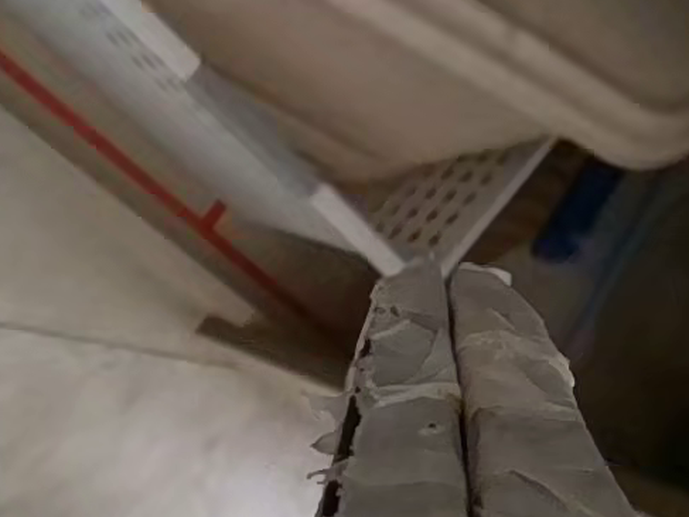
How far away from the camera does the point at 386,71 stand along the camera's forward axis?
1.259 ft

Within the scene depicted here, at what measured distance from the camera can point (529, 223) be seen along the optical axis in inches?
21.55

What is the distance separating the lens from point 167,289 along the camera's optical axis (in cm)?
68.7

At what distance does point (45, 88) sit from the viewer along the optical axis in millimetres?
547

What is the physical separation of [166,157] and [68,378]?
18.3 centimetres

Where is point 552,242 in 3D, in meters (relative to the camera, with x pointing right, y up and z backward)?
(0.121, 0.008, -0.531)

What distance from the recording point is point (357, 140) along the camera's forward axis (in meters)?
0.493

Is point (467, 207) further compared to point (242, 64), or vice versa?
point (467, 207)

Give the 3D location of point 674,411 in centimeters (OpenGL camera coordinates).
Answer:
(21.1, -9.8, -57.3)

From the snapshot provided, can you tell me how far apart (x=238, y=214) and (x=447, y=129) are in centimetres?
23.0

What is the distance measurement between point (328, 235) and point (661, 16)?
20.3 centimetres

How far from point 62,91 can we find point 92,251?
14.0 centimetres

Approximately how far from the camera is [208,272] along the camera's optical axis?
585mm

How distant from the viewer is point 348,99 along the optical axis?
1.425 ft

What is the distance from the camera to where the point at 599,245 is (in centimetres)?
51.8

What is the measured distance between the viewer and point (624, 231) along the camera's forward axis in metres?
0.514

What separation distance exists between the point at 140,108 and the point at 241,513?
36.3 centimetres

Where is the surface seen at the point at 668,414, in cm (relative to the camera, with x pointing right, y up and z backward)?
(20.6, -9.9, -56.7)

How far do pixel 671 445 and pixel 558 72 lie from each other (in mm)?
321
